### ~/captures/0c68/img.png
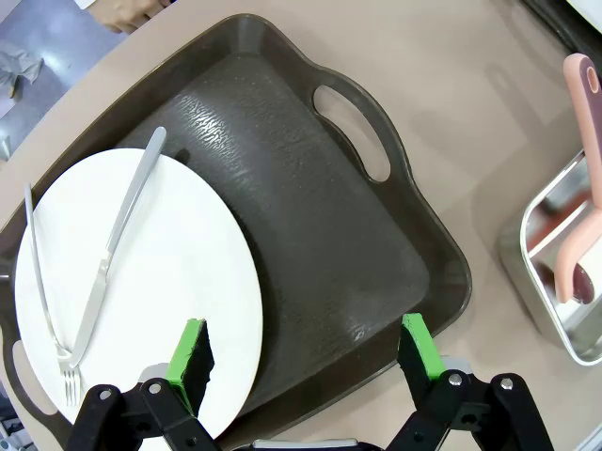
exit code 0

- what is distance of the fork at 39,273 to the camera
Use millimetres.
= 242
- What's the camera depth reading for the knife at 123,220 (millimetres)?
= 238
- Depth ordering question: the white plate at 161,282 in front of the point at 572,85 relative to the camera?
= No
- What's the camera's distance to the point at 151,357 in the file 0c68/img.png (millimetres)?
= 237
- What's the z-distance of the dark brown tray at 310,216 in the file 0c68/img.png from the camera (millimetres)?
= 244
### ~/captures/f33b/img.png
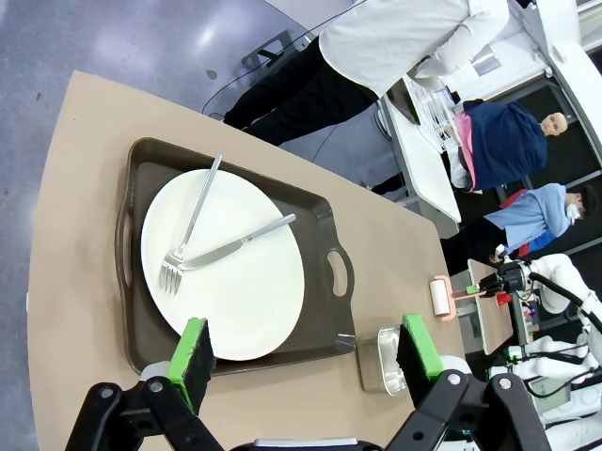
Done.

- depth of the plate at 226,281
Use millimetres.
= 430
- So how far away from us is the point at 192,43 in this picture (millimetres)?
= 1816
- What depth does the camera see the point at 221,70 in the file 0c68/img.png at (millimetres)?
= 266
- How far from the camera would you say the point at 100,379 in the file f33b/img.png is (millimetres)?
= 279
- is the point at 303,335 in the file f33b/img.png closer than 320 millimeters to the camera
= No
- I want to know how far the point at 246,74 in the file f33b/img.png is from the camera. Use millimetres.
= 2085
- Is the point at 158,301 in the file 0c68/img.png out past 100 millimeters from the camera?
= Yes
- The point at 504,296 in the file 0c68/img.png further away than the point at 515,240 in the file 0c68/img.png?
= Yes
